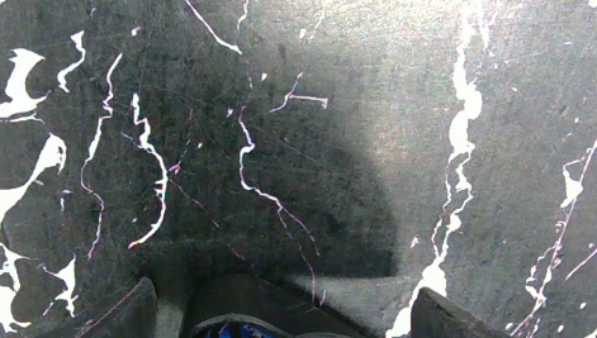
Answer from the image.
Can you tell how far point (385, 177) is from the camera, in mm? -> 145 mm
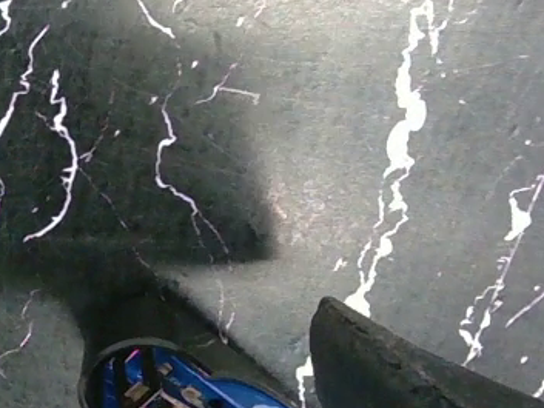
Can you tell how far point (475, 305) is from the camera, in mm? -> 191 mm
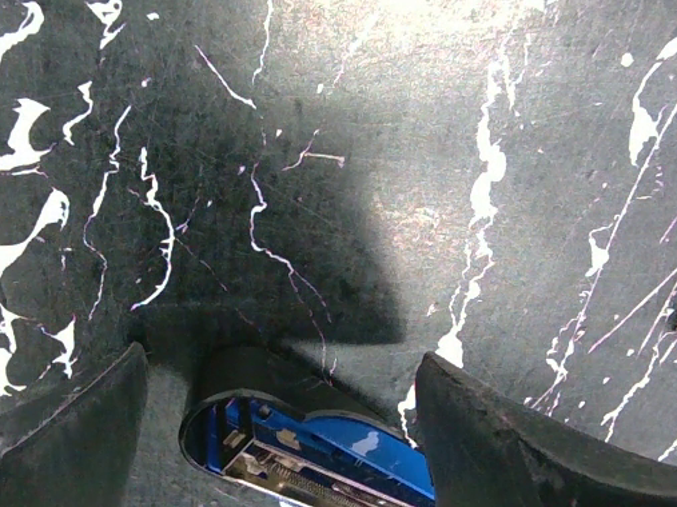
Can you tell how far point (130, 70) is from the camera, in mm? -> 115 mm
